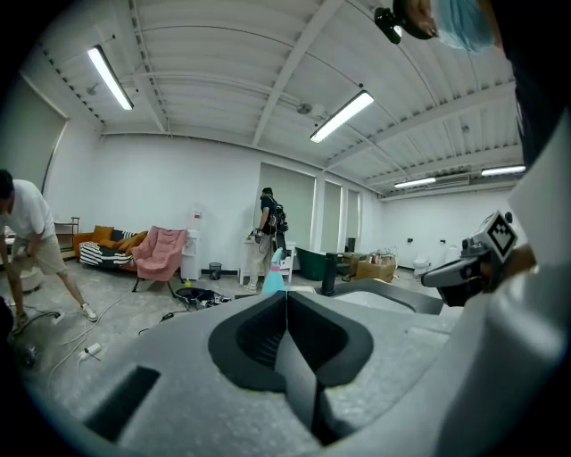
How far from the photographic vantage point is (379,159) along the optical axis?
270.1 cm

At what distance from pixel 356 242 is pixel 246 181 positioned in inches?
153.97

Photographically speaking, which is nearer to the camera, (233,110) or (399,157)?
(233,110)

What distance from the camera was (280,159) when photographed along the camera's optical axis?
3.08 m

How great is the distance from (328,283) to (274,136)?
288.9cm

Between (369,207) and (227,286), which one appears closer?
(227,286)

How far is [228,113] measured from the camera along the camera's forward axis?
184.4 cm

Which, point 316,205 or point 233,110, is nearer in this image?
point 233,110

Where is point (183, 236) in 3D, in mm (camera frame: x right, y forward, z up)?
(-1611, 1832, -174)

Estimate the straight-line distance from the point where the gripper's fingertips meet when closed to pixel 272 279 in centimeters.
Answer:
33.3

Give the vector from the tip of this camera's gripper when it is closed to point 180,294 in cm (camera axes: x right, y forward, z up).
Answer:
(-131.8, 122.1, -80.1)

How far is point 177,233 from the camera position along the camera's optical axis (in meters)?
1.85

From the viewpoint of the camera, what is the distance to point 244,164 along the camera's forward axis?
106.92 inches

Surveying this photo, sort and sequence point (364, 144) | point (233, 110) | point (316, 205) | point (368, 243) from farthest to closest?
point (368, 243) > point (316, 205) > point (364, 144) > point (233, 110)

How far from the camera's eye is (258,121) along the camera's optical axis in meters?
2.08

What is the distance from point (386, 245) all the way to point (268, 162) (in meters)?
5.09

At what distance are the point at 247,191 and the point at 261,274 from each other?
5.569ft

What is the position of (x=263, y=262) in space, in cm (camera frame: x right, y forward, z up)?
(-36.5, 220.4, -62.0)

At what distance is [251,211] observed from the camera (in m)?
2.77

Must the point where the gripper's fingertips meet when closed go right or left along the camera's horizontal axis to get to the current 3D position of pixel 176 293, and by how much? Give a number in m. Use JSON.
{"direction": "left", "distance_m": 1.387}

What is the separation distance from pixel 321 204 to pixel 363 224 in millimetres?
1894

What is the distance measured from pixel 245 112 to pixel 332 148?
1957mm

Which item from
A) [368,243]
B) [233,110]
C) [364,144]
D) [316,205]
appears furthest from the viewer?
[368,243]

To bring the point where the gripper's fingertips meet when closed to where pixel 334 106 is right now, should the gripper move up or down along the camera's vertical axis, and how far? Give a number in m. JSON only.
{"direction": "up", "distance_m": 1.844}

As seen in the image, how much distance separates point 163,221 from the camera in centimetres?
203.3

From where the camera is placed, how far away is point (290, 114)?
1872 mm

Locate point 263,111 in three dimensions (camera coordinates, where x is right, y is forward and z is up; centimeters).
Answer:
(-32.4, 164.4, 172.4)
